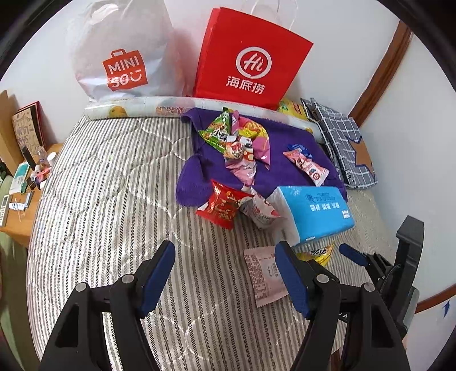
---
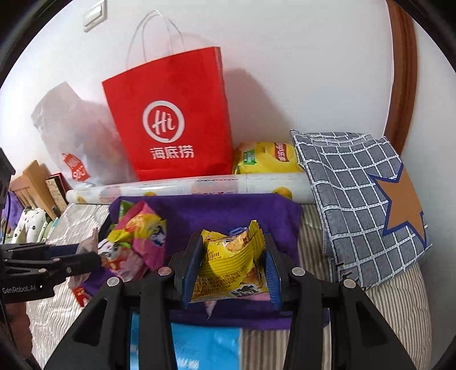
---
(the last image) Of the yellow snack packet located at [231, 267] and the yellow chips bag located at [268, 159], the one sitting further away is the yellow chips bag.
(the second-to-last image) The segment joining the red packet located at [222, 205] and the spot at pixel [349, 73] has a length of 712 mm.
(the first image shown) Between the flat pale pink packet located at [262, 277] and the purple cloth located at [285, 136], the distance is 353 mm.
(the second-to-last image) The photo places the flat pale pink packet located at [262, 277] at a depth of 203 mm.
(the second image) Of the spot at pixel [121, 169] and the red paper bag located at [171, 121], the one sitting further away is the spot at pixel [121, 169].
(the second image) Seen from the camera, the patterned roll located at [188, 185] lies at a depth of 309 mm.
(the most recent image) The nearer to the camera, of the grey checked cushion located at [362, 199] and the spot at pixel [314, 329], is the spot at pixel [314, 329].
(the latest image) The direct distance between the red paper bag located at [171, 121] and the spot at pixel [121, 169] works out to 198 mm.
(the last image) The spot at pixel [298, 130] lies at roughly 393 mm from the camera.
